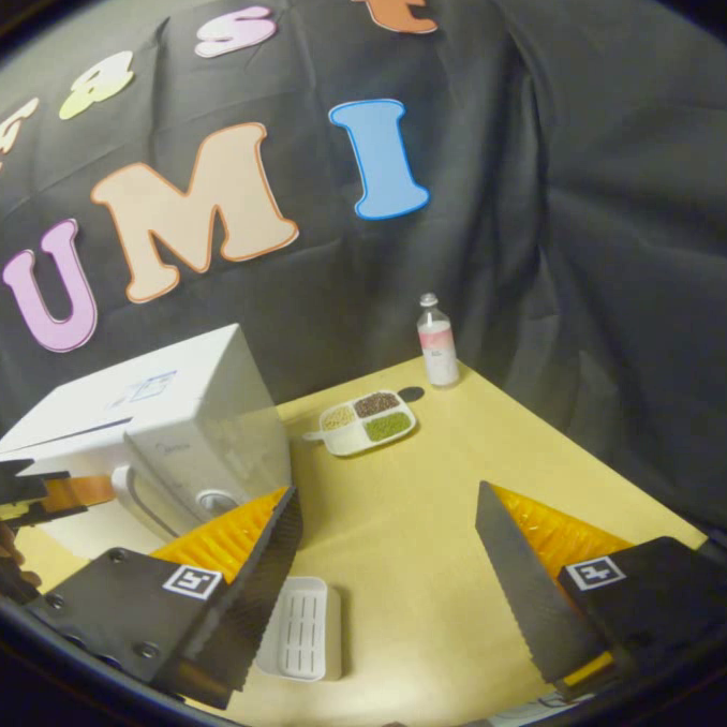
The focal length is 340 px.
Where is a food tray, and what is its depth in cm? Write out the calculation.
Position in the image: (365, 423)
Edges: (315, 440), (409, 407)
Apparent size = sqrt((409 - 315)^2 + (440 - 407)^2) = 100 px
Actual size ≈ 17.1 cm
Depth = focal length * actual size / apparent size = 340 * 17.1 / 100 = 58.1 cm
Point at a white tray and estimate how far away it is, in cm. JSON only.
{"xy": [312, 602], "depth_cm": 25.1}
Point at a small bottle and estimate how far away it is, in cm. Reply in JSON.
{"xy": [436, 328], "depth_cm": 57.0}
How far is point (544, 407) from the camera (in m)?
0.853
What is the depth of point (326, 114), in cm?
51.0
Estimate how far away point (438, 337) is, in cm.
57.5
